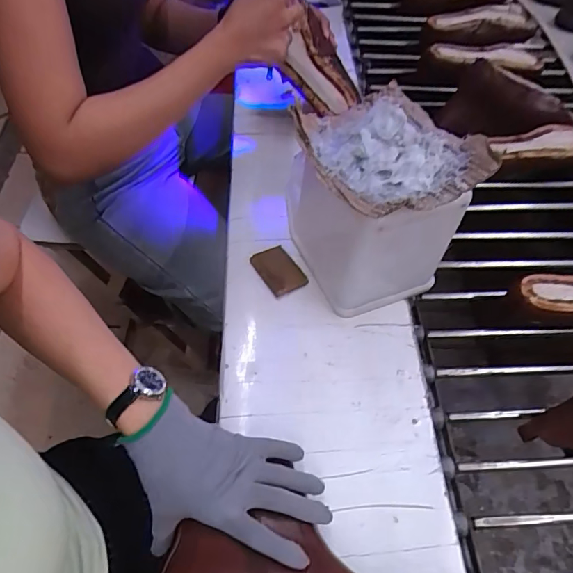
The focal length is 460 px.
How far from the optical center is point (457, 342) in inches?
24.75

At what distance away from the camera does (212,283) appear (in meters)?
0.751

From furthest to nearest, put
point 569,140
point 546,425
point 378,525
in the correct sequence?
1. point 569,140
2. point 546,425
3. point 378,525

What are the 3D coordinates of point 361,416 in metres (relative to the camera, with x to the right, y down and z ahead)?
(0.082, 0.144, 0.501)

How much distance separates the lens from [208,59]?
0.558 metres

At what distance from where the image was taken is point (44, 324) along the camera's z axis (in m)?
0.361

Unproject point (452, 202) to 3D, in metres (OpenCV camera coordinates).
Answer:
(0.162, -0.081, 0.462)

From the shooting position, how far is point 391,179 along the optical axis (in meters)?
0.456

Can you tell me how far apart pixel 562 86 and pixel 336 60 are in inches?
23.61

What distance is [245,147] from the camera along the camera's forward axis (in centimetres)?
77.4

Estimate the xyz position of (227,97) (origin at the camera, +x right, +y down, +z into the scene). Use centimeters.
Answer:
(-13.1, -41.0, 103.4)

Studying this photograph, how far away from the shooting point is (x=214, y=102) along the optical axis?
1.024 metres

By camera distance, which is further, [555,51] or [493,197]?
[555,51]

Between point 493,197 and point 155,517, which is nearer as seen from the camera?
point 155,517

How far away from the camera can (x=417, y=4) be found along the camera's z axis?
48.64 inches

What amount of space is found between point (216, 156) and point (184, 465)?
78.3 cm

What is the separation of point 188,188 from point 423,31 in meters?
0.708

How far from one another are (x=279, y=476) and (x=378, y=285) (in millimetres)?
266

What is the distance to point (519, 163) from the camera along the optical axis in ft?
2.558

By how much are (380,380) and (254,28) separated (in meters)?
0.448

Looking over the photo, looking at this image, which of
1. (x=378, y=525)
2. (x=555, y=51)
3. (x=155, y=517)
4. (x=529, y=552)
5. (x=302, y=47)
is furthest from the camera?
(x=555, y=51)

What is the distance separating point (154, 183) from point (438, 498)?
2.158 feet

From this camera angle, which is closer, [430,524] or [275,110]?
[430,524]
